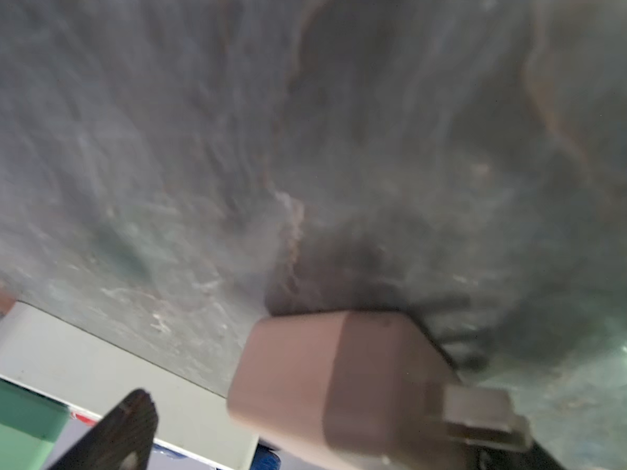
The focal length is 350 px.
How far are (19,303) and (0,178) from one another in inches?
5.16

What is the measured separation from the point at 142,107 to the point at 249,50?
23 millimetres

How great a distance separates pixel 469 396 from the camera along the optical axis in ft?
0.245

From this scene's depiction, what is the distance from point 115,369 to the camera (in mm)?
196

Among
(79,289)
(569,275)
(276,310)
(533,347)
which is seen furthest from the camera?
(79,289)

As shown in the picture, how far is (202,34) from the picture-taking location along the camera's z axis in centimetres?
4.2

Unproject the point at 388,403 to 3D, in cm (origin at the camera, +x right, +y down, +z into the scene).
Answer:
(1.4, 2.9, 6.8)

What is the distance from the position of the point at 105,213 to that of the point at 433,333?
0.084 m

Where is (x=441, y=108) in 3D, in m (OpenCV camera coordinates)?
(0.015, -0.014, 0.042)

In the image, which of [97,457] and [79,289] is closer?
[97,457]

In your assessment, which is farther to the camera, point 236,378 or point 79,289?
point 79,289

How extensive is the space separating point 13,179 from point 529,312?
0.393 feet

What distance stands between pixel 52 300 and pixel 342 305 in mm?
153

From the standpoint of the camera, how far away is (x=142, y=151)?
0.208 feet

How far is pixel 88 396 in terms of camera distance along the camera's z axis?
18.7 centimetres

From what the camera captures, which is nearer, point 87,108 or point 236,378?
point 87,108

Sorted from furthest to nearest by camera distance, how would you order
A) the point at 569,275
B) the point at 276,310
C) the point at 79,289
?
the point at 79,289, the point at 276,310, the point at 569,275

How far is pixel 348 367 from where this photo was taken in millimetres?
75

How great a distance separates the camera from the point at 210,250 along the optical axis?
0.281ft

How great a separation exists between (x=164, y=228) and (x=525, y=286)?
7.6 centimetres

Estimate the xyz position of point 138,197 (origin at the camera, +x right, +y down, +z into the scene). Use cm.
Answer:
(-3.8, -0.8, 7.6)

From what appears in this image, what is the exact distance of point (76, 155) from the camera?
70 mm

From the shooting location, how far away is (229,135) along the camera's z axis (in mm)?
55
